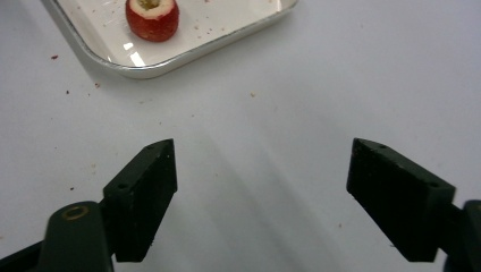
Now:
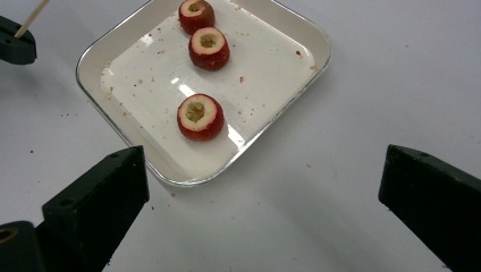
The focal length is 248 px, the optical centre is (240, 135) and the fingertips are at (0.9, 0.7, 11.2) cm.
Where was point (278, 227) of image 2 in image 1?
[207, 142]
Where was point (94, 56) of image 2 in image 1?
out of view
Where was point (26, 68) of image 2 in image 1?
out of view
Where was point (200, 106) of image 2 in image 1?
[156, 0]
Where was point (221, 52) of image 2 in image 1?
out of view
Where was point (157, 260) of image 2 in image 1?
[56, 145]
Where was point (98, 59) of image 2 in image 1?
out of view
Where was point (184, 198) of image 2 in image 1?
[110, 91]
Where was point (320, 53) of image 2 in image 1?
[287, 1]
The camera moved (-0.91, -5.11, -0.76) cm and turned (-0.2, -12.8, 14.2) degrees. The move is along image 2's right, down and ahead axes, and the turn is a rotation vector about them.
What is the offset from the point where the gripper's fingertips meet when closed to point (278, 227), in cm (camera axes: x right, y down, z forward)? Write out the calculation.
In image 1: (207, 142)
Lens distortion: small
Corrected for the turn = (207, 142) rotated by (0.2, 12.8, -14.2) degrees = (265, 142)
Shift in y = 142 - 227 = -85 px
Pixels from centre = 142 - 135 = 7 px
Depth = (focal length * move down - pixels from centre * move ahead) / shift = (248 * (-5.11) - 7 * (-0.76)) / (-85) = (-1267.28 - (-5.32)) / (-85) = -1261.96 / (-85) = 14.8 cm
Right of the camera = (x - centre x) * depth / focal length = (278 - 240) * 14.8 / 248 = 2.3 cm
Down from the camera = (y - centre y) * depth / focal length = (227 - 135) * 14.8 / 248 = 5.5 cm
From the fingertips = (right, down, depth) - fingertips = (2.3, 5.5, 14.8) - (0.9, 0.7, 11.2) = (1.4, 4.8, 3.6) cm
Would closing now pinch that exact spot? no
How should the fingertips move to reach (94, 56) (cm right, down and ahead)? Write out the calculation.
In image 1: out of view, so can't triangulate
Depth ≈ 19.4 cm
Right of the camera = (x - centre x) * depth / focal length = (94 - 240) * 19.4 / 248 = -11.4 cm
Down from the camera = (y - centre y) * depth / focal length = (56 - 135) * 19.4 / 248 = -6.2 cm
From the fingertips = (right, down, depth) - fingertips = (-11.4, -6.2, 19.4) - (0.9, 0.7, 11.2) = (-12.3, -6.9, 8.2) cm
Would closing now pinch that exact spot? no
